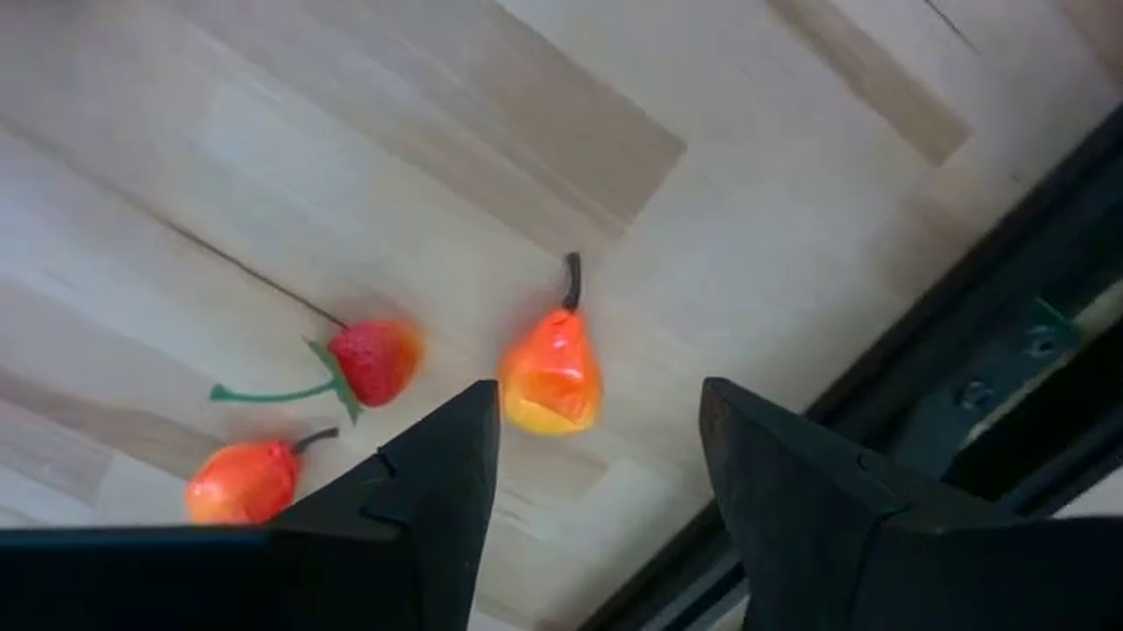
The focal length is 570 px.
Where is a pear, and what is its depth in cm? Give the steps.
Position in the image: (551, 372)
Edge pixels: (510, 350), (590, 341)
Size in pixels = sqrt((590 - 510)^2 + (350 - 341)^2) = 81 px
Actual size ≈ 2.1 cm
Depth = focal length * actual size / size in pixels = 570 * 2.1 / 81 = 14.8 cm
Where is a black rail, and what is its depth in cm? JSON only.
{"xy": [983, 384], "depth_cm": 14.6}
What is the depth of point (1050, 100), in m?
0.139
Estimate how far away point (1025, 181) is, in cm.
14.7
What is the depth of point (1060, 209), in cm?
14.2
